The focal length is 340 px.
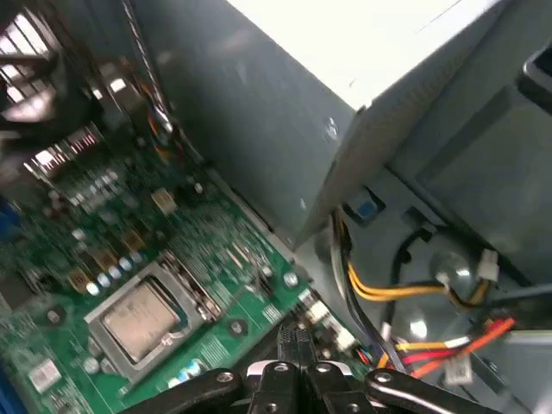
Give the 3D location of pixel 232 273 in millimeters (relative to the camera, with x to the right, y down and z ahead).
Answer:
(-27, 39, 214)

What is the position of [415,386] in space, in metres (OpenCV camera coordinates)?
(0.038, 0.048, 0.094)

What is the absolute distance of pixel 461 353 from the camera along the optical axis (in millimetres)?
164

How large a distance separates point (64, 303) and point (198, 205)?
0.099m

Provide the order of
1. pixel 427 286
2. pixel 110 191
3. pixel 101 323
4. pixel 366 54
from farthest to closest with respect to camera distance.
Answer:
pixel 110 191 > pixel 101 323 > pixel 427 286 > pixel 366 54

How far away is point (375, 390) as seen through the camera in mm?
95

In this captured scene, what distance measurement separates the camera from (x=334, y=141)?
0.351 ft

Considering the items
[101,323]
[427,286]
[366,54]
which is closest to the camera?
[366,54]

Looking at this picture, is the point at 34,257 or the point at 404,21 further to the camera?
the point at 34,257

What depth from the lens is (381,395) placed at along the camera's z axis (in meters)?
0.094

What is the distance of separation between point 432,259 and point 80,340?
22.8 centimetres

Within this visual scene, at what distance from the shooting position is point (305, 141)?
121mm

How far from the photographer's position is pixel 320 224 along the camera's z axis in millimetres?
225

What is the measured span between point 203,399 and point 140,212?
0.159 metres

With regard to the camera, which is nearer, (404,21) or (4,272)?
(404,21)

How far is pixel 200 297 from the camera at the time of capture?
0.202 m

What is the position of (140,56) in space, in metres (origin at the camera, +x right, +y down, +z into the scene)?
(-0.082, -0.094, 0.204)

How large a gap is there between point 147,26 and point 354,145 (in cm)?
12.5

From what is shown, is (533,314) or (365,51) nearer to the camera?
(365,51)

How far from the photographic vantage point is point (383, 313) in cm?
21.9

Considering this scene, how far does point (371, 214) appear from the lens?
0.795ft

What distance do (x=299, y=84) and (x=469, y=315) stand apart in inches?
7.70

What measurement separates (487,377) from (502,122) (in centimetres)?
15.0
